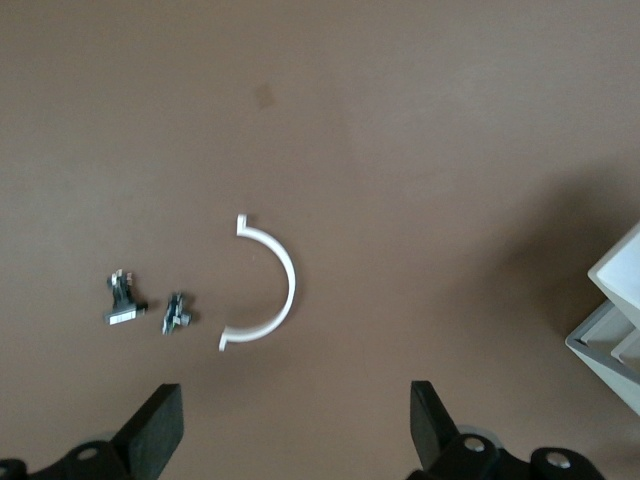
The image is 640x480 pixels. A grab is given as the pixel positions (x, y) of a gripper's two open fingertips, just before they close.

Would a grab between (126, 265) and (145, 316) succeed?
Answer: No

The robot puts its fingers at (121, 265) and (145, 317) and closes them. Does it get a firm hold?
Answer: No

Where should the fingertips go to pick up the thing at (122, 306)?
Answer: [[102, 307], [139, 292]]

